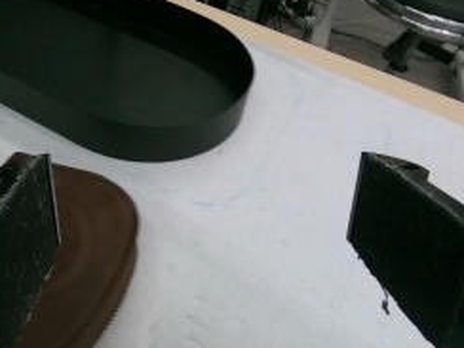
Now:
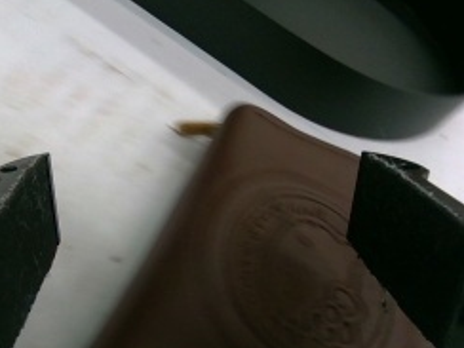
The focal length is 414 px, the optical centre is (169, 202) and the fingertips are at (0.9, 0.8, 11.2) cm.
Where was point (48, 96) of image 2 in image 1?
out of view
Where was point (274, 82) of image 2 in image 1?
[81, 136]
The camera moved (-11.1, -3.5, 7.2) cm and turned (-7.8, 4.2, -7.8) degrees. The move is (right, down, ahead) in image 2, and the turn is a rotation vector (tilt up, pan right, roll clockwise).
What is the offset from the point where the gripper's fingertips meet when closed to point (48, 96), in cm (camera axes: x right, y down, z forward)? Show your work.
Same point in image 1: out of view, so can't triangulate
Estimated depth ≈ 14.5 cm
Right of the camera = (x - centre x) × depth / focal length = (48 - 169) × 14.5 / 414 = -4.2 cm
Down from the camera = (y - centre y) × depth / focal length = (96 - 202) × 14.5 / 414 = -3.7 cm
From the fingertips = (right, down, depth) - fingertips = (-4.2, -3.7, 14.5) - (0.9, 0.8, 11.2) = (-5.1, -4.5, 3.3) cm
Would the fingertips close on that exact spot? no
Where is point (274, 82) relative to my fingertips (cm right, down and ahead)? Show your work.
Same point in image 1: (81, 136)
Lens distortion: small
Without the rotation = (81, 136) rotated by (7.8, -4.2, 7.8) degrees = (60, 61)
Disparity in x = 60 - 274 = -214 px
Pixels from centre = 60 - 169 = -109 px
Depth = (focal length × move right - pixels from centre × move ahead) / disparity = (414 × (-11.1) - (-109) × 7.2) / (-214) = (-4595.4 - (-784.8)) / (-214) = -3810.6 / (-214) = 17.8 cm
Right of the camera = (x - centre x) × depth / focal length = (274 - 169) × 17.8 / 414 = 4.5 cm
Down from the camera = (y - centre y) × depth / focal length = (82 - 202) × 17.8 / 414 = -5.2 cm
From the fingertips = (right, down, depth) - fingertips = (4.5, -5.2, 17.8) - (0.9, 0.8, 11.2) = (3.6, -6.0, 6.6) cm
Would the fingertips close on that exact spot? no
